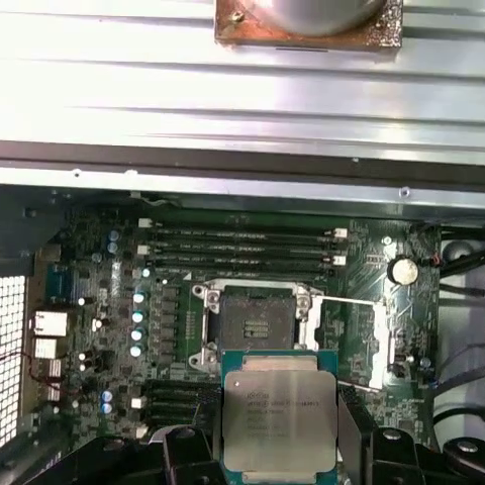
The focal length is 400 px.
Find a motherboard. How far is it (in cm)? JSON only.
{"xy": [167, 285], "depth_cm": 31.4}
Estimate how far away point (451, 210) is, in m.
0.191
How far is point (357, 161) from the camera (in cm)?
16.6
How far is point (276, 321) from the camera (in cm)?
31.3
